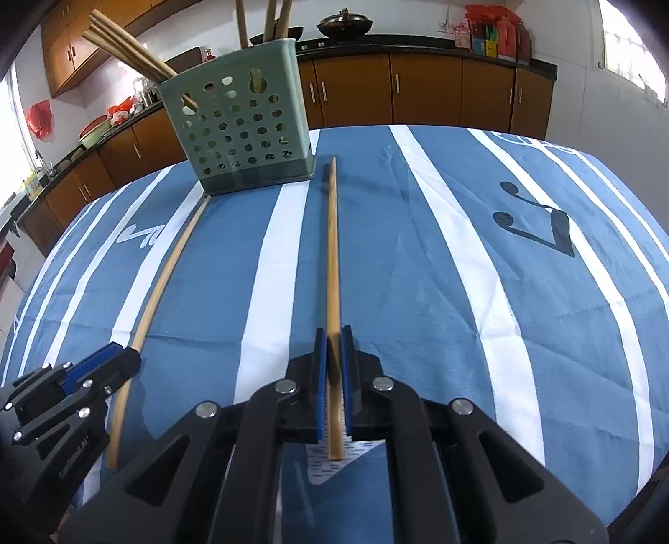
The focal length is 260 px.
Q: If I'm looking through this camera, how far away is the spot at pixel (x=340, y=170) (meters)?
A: Approximately 0.248 meters.
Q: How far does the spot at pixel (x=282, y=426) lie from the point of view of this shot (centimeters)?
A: Roughly 6.1 centimeters from the viewpoint.
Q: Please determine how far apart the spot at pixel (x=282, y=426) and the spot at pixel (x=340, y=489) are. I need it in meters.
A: Somewhere around 0.057 meters.
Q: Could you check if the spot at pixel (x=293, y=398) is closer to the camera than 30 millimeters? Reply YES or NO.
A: NO
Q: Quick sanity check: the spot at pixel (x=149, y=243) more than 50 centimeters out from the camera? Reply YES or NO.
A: NO
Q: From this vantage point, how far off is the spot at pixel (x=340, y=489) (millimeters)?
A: Roughly 81 millimeters from the viewpoint.
